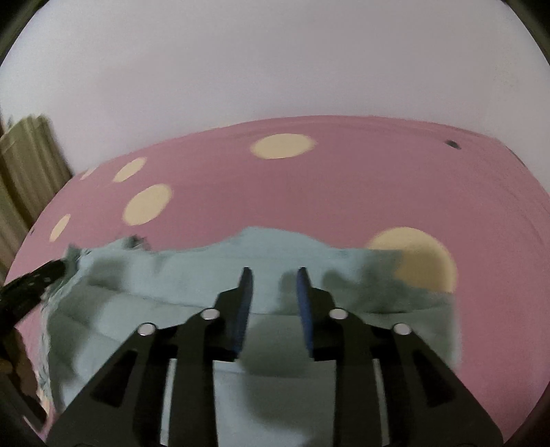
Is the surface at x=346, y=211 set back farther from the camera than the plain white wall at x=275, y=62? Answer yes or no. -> no
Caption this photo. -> A robot gripper reaches over crumpled pale blue fabric on a pink dotted sheet.
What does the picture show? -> It shows black gripper fingers above a light blue cloth lying on a pink surface with pale yellow dots, with a plain whitish wall behind.
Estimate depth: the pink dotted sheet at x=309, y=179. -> around 28.7 cm
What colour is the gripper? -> Black
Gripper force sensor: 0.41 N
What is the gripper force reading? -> The gripper force sensor reads 0.41 N.
